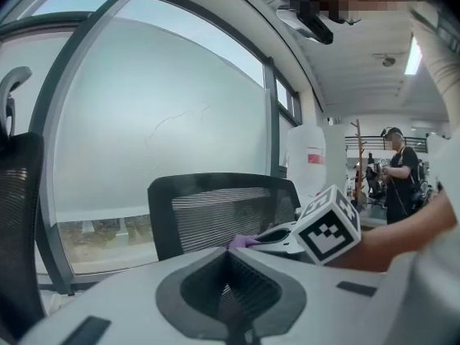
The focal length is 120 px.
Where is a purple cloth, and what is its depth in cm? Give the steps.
Location: (240, 242)
Endpoints: (232, 241), (258, 241)
Size in pixels = 258 - 232 = 26 px
True size ~ 5.4 cm
Distance from the camera = focal length * true size / size in pixels = 120 * 5.4 / 26 = 24.9 cm
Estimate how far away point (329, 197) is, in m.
0.130
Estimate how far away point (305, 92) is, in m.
1.726
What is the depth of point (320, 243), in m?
0.124
